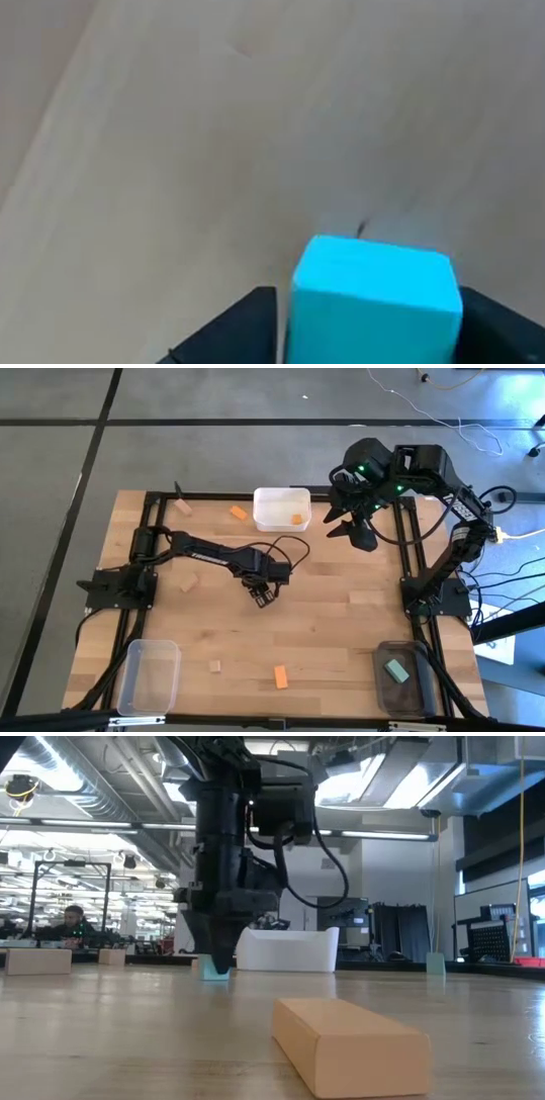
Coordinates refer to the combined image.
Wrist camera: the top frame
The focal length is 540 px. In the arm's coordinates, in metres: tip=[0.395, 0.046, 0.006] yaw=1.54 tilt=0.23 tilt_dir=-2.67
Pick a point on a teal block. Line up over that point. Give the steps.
Teal block: pixel (366, 341)
Going straight down, the gripper lands at: (358, 318)
Gap right in the picture ≈ 0.002 m
Gap up in the picture ≈ 0.001 m
Picture right, in the arm's axes = (cos(yaw), sin(yaw)) = (cos(1.54), sin(1.54)) = (0.031, 1.000)
Picture up, in the arm's axes = (-sin(yaw), cos(yaw)) = (-1.000, 0.031)
Move = gap right × picture right + gap up × picture up = 0.002 × (0.031, 1.000) + 0.001 × (-1.000, 0.031) = (-0.001, 0.002) m
New position = tip + move = (0.395, 0.046) + (-0.001, 0.002) = (0.394, 0.048) m
Distance to move = √((-0.001)² + 0.002²) = 0.002 m
Lined up before the move (within 0.02 m)? 0.002 < 0.02, so yes
